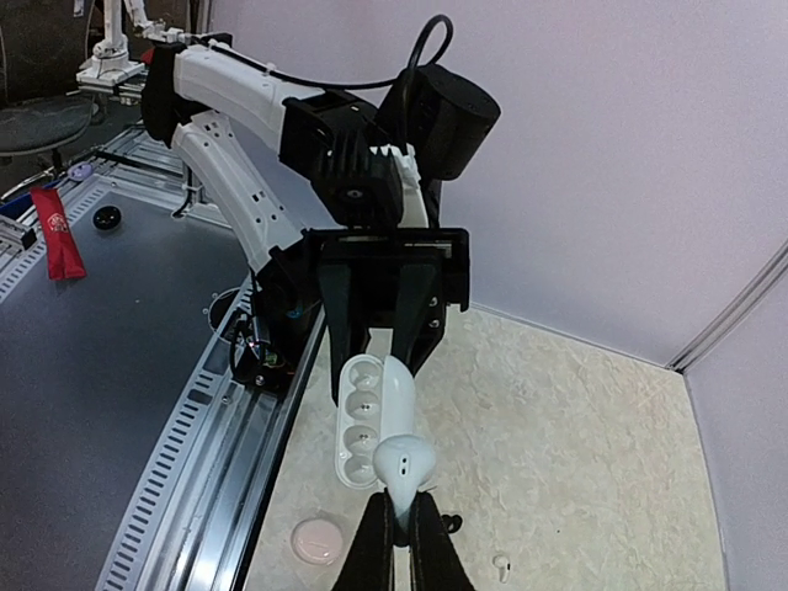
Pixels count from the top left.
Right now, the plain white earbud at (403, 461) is 1.6 centimetres from the gripper tips.
